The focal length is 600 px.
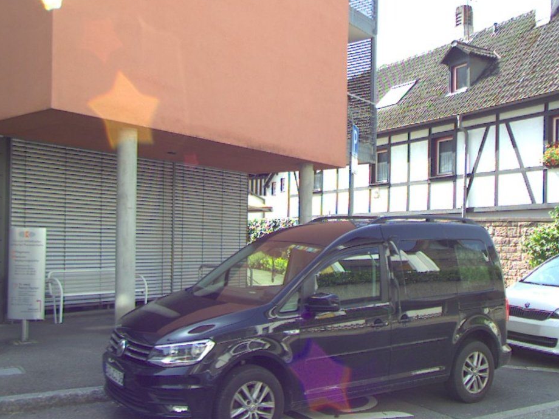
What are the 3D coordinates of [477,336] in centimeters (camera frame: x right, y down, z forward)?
(208, 130, 643)

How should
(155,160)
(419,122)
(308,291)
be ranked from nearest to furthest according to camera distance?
(308,291) < (155,160) < (419,122)

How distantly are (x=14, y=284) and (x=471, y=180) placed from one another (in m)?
14.4

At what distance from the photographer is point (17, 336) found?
312 inches

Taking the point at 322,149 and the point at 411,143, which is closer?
the point at 322,149

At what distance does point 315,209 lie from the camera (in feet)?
83.1

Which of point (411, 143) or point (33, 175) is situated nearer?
point (33, 175)

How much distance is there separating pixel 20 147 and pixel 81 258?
7.28ft

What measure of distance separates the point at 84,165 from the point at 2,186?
5.38 ft

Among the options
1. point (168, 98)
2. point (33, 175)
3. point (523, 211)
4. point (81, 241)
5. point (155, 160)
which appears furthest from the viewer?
point (523, 211)

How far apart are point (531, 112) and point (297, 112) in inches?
326

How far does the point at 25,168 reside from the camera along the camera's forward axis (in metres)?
10.00

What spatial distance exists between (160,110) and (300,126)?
12.3ft

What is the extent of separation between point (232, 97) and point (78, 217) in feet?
11.7

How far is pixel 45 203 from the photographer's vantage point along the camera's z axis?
10295mm

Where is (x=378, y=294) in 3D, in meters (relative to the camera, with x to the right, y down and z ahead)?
(0.93, 0.77, 5.69)

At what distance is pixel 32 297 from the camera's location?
25.9 feet

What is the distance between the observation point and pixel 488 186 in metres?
18.0

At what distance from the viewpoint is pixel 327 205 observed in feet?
80.9

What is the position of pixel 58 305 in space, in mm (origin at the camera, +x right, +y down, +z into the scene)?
(-3667, 1531, 9651)

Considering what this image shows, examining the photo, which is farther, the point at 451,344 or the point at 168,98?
the point at 168,98

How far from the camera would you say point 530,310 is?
8.10m

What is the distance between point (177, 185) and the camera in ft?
42.2
